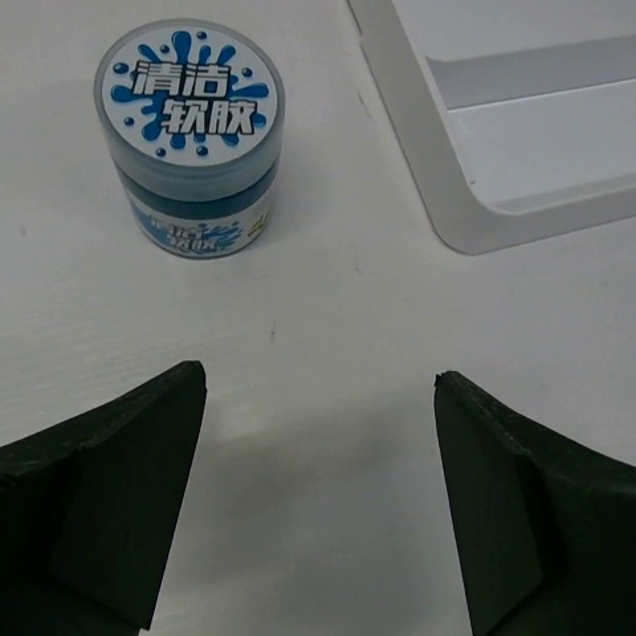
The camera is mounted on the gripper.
Right or left: which way to slide the gripper toward the pot seen at [190, 133]? Tell me briefly. Answer: Left!
Give the along-axis distance from the fingertip plane to the pot seen at [190, 133]. (Unit: centimetres) Tell me briefly. Answer: 7.5 centimetres or so.
